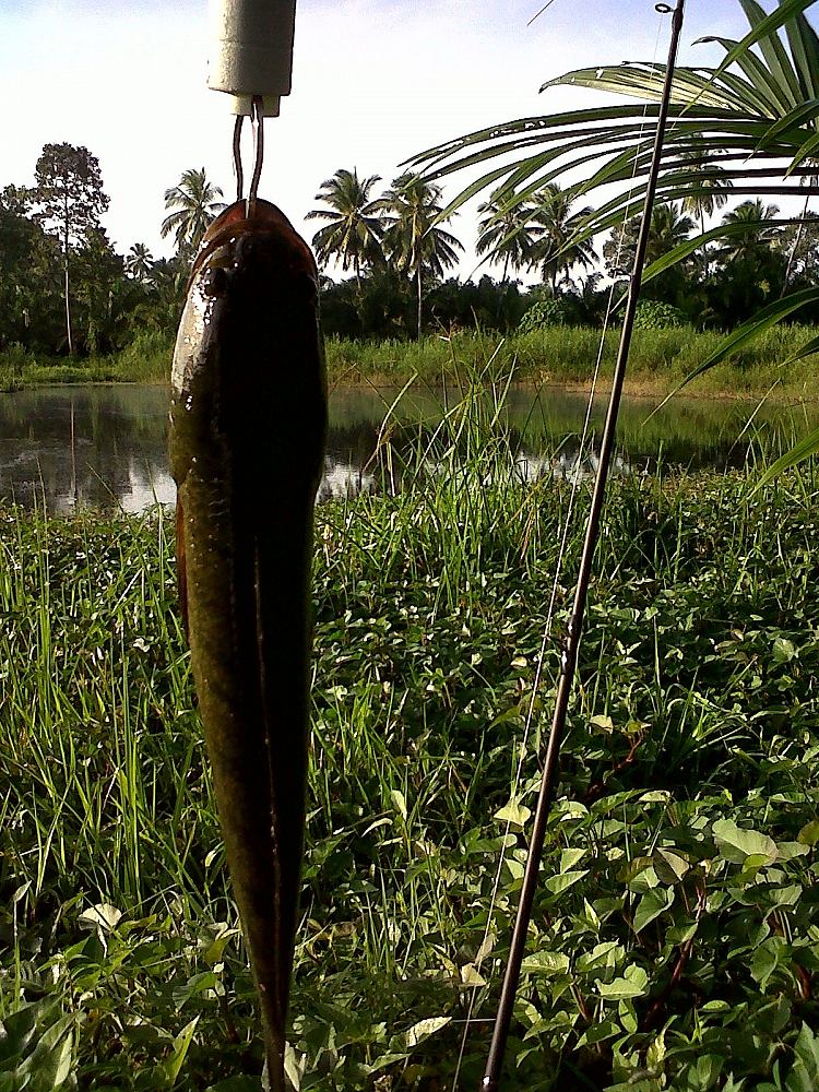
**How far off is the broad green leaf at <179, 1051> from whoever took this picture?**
110.5 centimetres

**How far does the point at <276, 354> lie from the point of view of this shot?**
75.6 centimetres

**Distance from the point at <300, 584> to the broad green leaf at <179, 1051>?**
54.0 centimetres

